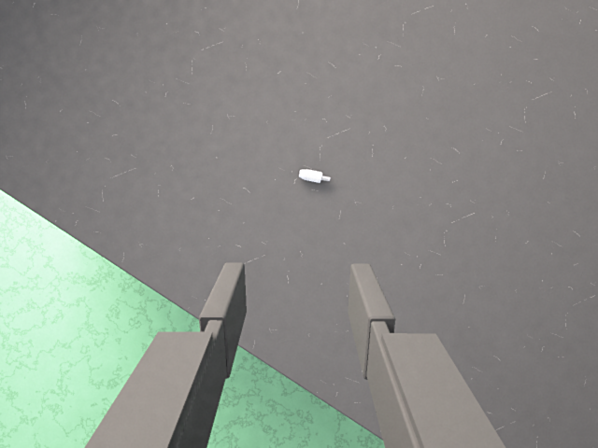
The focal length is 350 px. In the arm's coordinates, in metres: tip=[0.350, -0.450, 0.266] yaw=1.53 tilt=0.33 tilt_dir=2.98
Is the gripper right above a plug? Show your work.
Plug: pixel (313, 175)
Going straight down, the gripper lands at: (288, 249)
Offset right in the picture: about 0.027 m
Offset up in the picture: about 0.082 m
Picture right, in the arm's axes = (cos(yaw), sin(yaw)) = (cos(1.53), sin(1.53)) = (0.041, 0.999)
Picture up, in the arm's axes = (-sin(yaw), cos(yaw)) = (-0.999, 0.041)
Move = offset right * picture right + offset up * picture up = 0.027 * (0.041, 0.999) + 0.082 * (-0.999, 0.041) = (-0.081, 0.030) m
Goal = tip + move = (0.350, -0.450) + (-0.081, 0.030) = (0.269, -0.420) m
Distance to move = sqrt((-0.081)^2 + 0.030^2) = 0.086 m
Lined up (within 0.02 m)? 0.086 >= 0.02, so no
